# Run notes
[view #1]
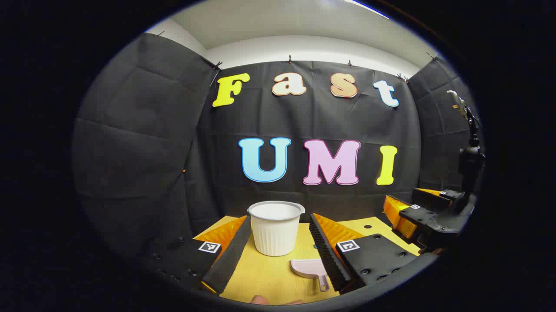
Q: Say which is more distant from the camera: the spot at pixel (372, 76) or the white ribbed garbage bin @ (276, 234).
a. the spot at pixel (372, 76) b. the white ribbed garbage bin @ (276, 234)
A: a. the spot at pixel (372, 76)
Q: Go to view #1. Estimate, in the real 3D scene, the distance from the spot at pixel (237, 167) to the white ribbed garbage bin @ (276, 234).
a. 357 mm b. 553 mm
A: b. 553 mm
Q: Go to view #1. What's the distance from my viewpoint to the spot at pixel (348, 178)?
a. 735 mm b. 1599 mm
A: a. 735 mm
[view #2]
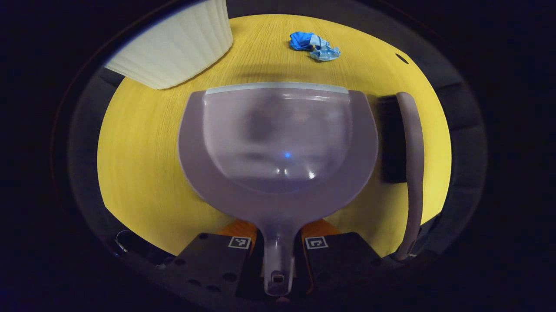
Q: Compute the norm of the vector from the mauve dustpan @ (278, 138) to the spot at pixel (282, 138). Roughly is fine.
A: 5 mm
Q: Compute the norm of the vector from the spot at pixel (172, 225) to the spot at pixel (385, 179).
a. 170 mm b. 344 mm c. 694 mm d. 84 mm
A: b. 344 mm
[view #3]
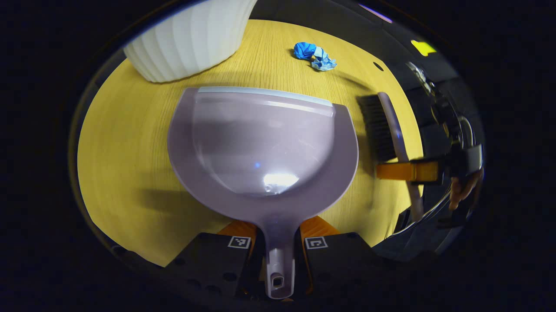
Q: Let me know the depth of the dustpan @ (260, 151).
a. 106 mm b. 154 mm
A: b. 154 mm
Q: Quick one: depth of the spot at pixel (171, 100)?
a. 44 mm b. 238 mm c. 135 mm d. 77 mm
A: c. 135 mm
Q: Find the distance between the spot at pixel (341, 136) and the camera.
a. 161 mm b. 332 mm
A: a. 161 mm
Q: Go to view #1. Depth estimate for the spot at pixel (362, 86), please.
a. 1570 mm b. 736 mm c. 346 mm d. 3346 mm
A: b. 736 mm
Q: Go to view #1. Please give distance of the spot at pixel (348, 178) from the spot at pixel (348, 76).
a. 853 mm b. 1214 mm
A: a. 853 mm
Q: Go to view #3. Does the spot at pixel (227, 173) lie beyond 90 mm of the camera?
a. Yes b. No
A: a. Yes
